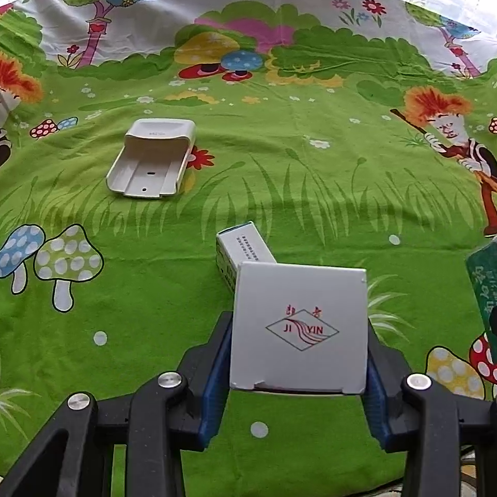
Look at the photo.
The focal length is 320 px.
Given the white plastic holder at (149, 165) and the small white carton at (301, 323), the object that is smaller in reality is the small white carton.
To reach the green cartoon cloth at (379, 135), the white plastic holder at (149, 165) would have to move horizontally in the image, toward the right.
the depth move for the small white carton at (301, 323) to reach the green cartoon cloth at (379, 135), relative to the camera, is farther
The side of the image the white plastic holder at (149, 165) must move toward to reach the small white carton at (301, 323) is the right.
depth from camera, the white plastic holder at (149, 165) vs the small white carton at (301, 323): farther
